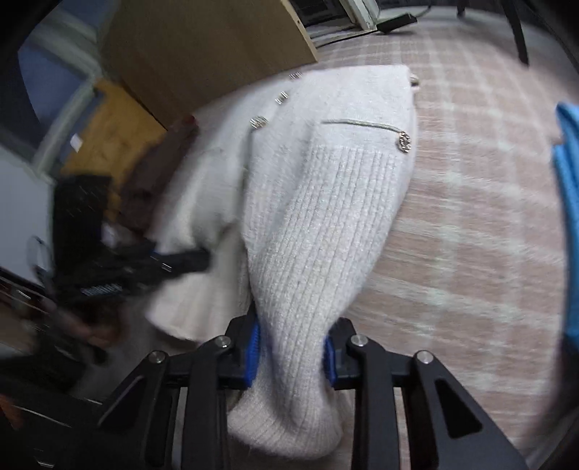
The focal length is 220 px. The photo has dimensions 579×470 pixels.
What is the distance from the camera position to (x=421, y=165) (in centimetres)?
10.3

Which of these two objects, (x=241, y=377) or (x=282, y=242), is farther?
(x=282, y=242)

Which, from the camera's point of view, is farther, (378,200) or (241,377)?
(378,200)

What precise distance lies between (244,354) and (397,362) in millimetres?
57

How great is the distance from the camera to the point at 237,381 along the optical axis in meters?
0.06

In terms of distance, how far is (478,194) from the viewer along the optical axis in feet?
0.26

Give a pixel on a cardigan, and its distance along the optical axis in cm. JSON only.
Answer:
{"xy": [326, 203], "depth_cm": 10.1}

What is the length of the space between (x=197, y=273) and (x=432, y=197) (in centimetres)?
17.1

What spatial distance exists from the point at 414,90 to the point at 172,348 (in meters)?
0.30

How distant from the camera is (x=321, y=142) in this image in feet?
0.37

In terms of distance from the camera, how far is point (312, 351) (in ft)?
0.26

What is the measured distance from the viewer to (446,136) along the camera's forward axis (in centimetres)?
9.7

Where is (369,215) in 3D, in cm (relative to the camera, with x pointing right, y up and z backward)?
(3.5, 1.0, -9.5)

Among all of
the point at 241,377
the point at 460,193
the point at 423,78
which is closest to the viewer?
the point at 241,377

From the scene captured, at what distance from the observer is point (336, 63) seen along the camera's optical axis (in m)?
0.19

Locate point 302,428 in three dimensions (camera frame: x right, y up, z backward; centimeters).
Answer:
(0.5, -8.2, -6.9)

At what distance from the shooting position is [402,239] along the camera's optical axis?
0.321ft

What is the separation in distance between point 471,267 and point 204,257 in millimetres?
177
